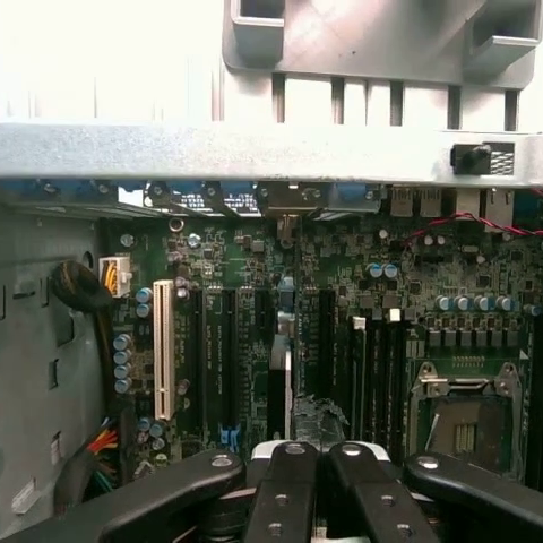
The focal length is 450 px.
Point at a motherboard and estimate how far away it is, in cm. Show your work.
Position in the image: (379, 327)
Edge pixels: (116, 335), (532, 339)
Size in pixels = sqrt((532 - 116)^2 + (339 - 335)^2) = 416 px
Physical size: about 27.1 cm
Distance = focal length * physical size / size in pixels = 450 * 27.1 / 416 = 29.3 cm
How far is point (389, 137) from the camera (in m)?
0.132
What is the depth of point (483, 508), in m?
0.087
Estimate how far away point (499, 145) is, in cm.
13.5
